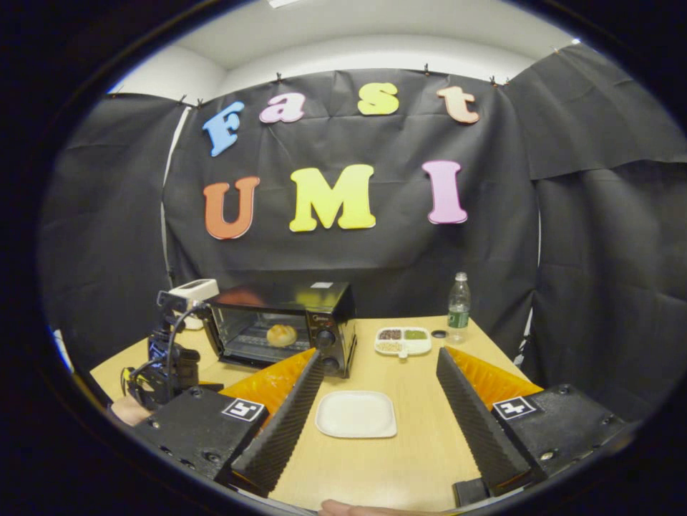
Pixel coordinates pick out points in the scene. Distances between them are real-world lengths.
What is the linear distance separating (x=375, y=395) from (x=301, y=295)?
0.299 m

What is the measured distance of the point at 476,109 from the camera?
2.649ft

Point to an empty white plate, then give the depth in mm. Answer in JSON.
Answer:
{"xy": [356, 413], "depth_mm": 336}

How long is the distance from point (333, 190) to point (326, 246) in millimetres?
278

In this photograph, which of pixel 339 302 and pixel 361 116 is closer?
pixel 339 302

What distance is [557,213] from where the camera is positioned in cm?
61.3

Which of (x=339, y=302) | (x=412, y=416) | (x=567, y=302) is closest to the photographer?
(x=412, y=416)

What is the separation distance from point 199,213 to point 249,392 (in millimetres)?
1229

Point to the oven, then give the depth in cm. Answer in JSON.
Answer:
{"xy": [336, 315], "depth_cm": 44.0}

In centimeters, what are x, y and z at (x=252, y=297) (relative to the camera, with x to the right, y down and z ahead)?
(-22.0, 10.5, 51.7)

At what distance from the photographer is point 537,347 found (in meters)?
0.697

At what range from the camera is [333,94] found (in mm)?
934

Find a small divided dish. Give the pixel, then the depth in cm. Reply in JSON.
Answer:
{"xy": [403, 340], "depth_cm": 59.7}

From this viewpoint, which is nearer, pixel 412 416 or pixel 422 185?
pixel 412 416

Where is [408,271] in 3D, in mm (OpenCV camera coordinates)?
(262, 64, 916)

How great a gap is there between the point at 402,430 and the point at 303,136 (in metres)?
1.235

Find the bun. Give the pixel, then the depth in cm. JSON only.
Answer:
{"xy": [281, 335], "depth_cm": 53.2}

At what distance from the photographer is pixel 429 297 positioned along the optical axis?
2.962 ft

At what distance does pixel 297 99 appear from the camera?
95.9cm

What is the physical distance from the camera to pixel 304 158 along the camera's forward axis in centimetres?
97.5

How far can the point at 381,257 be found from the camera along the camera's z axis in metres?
0.927
